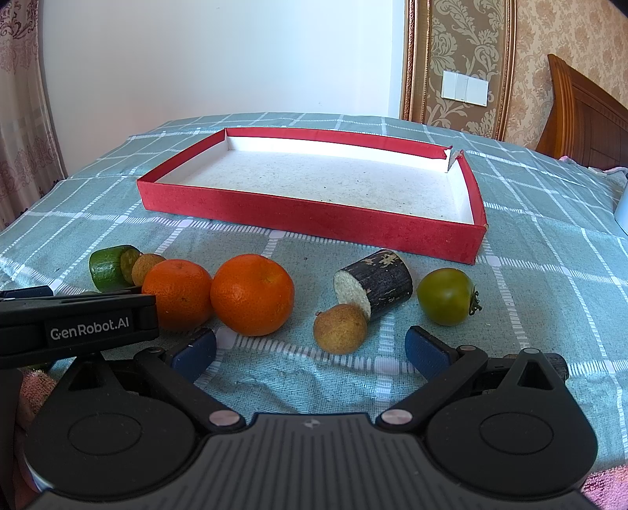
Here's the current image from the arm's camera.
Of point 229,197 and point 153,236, point 153,236 is lower.
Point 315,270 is 0 centimeters above the table.
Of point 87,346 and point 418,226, point 87,346 is higher.
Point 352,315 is 2 centimeters above the table.
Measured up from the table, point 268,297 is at 3 centimeters.
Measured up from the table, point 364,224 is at 2 centimeters.
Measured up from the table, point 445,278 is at 3 centimeters.
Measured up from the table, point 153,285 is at 3 centimeters.
